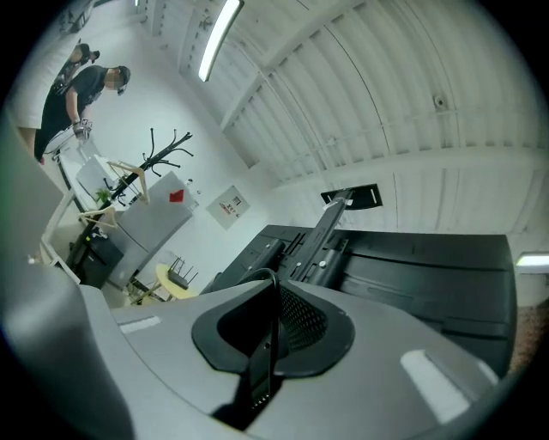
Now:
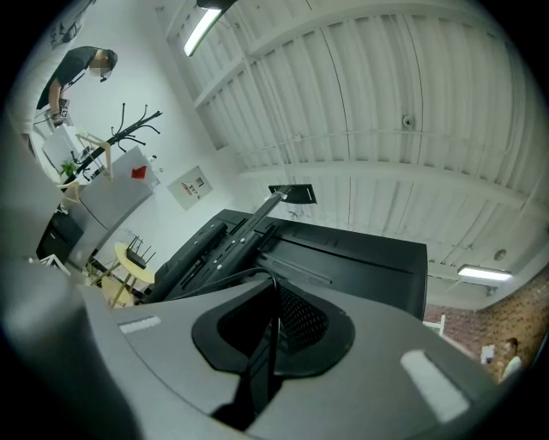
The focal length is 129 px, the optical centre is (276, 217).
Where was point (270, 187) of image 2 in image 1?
[323, 195]
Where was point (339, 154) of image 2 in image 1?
[377, 150]
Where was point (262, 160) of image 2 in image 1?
[296, 171]
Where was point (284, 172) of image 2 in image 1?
[321, 179]
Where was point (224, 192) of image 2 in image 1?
[262, 208]
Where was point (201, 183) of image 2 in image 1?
[238, 202]
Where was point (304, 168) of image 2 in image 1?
[343, 171]
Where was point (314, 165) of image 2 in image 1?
[352, 167]
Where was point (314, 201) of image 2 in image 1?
[379, 203]
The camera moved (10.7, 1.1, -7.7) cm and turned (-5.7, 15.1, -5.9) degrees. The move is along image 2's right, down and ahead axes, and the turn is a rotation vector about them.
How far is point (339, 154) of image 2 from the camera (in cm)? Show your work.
In image 1: (377, 150)
Lens distortion: too large to triangulate
Depth: about 132.7 cm
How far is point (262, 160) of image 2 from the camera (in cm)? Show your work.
In image 1: (296, 171)
Lens distortion: small
Corrected for the turn = (296, 171) rotated by (5.7, -15.1, 5.9) degrees = (267, 157)
Shift in x = 267 - 262 = 5 px, too small to triangulate
Depth: about 207.1 cm
